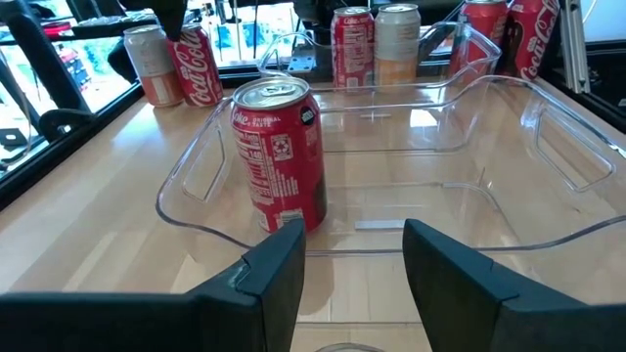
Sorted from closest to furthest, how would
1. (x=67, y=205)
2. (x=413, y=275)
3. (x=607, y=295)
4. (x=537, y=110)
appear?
(x=413, y=275) → (x=607, y=295) → (x=67, y=205) → (x=537, y=110)

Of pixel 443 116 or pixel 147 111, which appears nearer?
pixel 443 116

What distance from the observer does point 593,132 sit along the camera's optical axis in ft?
1.21

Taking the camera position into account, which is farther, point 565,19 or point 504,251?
point 565,19

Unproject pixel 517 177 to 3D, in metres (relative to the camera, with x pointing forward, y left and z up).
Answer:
(0.322, -0.207, 0.002)

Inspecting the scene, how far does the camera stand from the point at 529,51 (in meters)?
0.46

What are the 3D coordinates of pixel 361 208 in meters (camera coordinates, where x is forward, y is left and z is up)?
(0.304, -0.044, -0.028)

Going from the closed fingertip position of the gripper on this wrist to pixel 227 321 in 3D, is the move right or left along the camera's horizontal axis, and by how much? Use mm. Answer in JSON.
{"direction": "left", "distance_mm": 23}

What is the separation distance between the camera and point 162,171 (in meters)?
0.39

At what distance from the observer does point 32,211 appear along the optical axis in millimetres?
342

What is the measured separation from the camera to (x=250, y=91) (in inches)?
8.55

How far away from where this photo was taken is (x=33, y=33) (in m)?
1.62

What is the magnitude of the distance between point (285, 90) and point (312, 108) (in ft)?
0.07

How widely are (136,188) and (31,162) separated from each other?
0.526 ft

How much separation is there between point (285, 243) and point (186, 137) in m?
0.41

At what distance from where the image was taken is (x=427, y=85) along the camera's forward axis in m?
0.50

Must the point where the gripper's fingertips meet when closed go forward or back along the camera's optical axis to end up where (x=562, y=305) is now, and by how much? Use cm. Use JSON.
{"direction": "back", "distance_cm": 5.6}

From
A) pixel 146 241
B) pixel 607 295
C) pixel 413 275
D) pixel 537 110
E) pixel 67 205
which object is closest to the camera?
pixel 413 275

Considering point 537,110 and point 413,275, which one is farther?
point 537,110

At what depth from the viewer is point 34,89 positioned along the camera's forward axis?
7.962 feet

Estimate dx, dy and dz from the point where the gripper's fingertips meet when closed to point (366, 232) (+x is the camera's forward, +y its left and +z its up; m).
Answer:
(0.170, -0.034, -0.027)

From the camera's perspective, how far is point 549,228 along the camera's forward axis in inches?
10.46

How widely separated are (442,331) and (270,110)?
0.16 meters

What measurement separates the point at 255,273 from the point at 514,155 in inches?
14.60

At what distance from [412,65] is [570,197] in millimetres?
277

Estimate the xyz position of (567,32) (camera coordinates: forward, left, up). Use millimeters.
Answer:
(466, -375, 219)

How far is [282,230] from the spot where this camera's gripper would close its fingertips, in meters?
0.03
